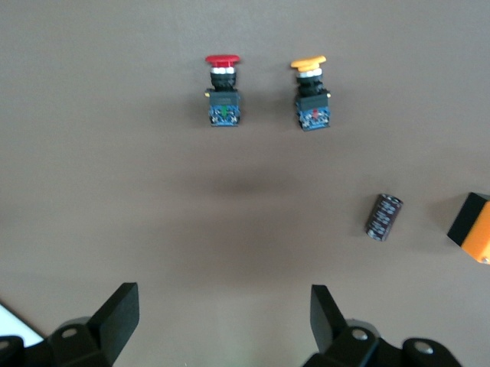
the yellow-capped button at (308, 64) left or right of hand: Right.
end effector to the yellow-capped button at (308, 64) axial: 17.8 centimetres.
Cam-frame end effector up/down to face the red-capped button at (217, 60): Up.
EE-frame vertical error the yellow-capped button at (308, 64): Up by 17.1 centimetres.
side offset from the jaws to the red-capped button at (217, 60): Left by 2.0 centimetres.
the red-capped button at (217, 60) depth estimate: 31.8 centimetres.
